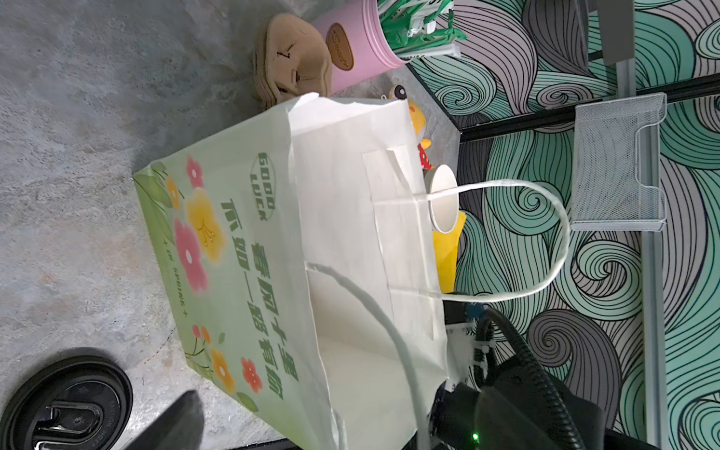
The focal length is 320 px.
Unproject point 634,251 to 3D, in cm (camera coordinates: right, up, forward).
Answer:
(59.2, -5.1, 74.1)

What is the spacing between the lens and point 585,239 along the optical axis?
0.80 m

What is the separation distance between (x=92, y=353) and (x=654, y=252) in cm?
94.7

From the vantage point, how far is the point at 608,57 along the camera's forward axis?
0.52 metres

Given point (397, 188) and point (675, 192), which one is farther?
point (675, 192)

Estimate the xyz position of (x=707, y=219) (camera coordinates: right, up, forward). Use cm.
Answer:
(68.8, 1.2, 68.8)

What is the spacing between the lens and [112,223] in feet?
1.00

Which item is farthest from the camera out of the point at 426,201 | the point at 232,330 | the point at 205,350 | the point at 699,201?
the point at 699,201

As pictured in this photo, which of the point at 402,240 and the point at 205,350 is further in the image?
the point at 205,350

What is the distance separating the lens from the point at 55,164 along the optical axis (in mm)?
273

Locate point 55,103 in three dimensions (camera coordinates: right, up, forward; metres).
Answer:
(-0.275, 0.103, 0.273)

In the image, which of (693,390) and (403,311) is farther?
(693,390)

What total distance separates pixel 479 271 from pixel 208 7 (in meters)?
0.84

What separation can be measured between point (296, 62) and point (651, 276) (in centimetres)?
78.9

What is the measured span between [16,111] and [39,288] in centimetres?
14.2

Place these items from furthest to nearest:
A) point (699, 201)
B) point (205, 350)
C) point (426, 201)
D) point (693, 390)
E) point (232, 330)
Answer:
point (699, 201)
point (693, 390)
point (205, 350)
point (426, 201)
point (232, 330)

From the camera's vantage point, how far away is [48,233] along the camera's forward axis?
26.9cm

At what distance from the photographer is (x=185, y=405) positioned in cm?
8.2

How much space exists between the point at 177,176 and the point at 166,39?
0.21 m

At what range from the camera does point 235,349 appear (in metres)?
0.24

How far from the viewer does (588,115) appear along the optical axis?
774 millimetres

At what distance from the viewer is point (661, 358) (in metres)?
0.67

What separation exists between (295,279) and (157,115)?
0.29 meters
